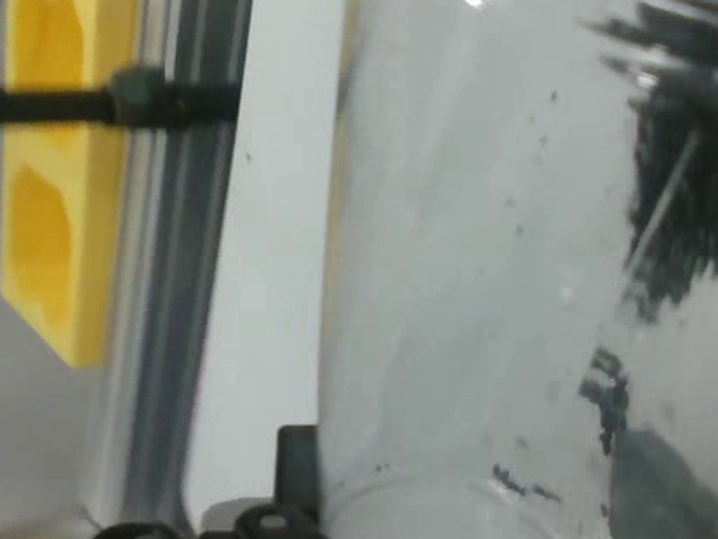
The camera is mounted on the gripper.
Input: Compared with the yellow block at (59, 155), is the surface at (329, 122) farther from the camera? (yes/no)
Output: no
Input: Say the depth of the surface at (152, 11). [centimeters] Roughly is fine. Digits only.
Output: 70
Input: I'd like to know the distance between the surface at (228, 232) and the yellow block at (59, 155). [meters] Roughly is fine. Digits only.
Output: 0.25
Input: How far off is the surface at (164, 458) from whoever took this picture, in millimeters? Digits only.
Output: 823
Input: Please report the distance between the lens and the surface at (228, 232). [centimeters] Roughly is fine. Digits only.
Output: 59
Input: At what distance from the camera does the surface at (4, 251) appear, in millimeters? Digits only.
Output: 877
